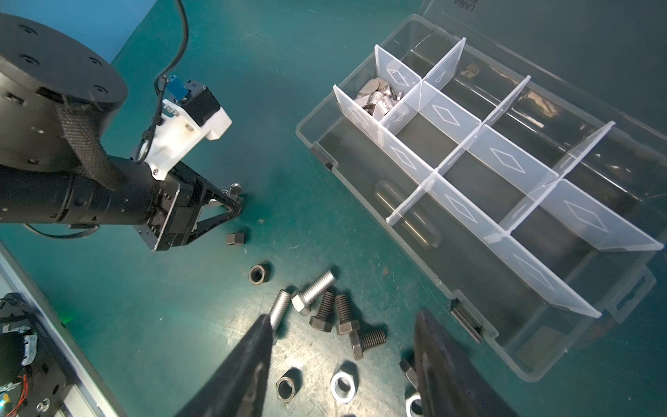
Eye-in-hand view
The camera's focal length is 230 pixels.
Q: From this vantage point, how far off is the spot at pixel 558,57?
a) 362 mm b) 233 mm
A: b
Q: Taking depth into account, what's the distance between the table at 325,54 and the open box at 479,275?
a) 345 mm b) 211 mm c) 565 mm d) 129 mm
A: a
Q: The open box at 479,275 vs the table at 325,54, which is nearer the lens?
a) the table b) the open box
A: b
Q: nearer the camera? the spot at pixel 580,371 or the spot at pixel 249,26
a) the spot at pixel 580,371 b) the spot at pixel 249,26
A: a
